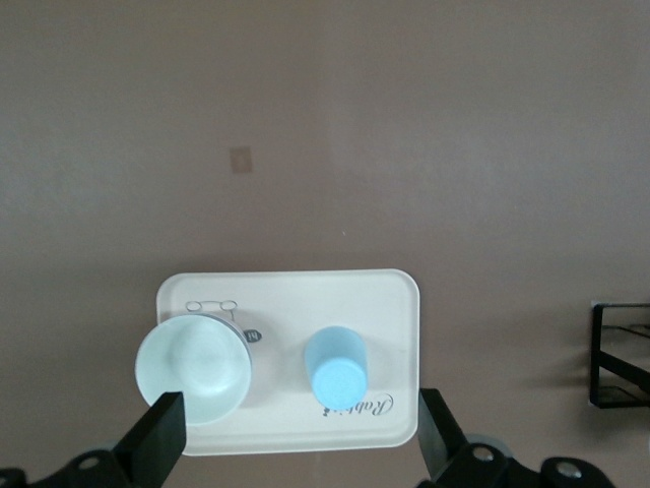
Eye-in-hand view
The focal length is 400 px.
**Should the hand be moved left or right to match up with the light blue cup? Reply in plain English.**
That's right.

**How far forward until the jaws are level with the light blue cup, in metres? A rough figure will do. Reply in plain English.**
0.24 m more.

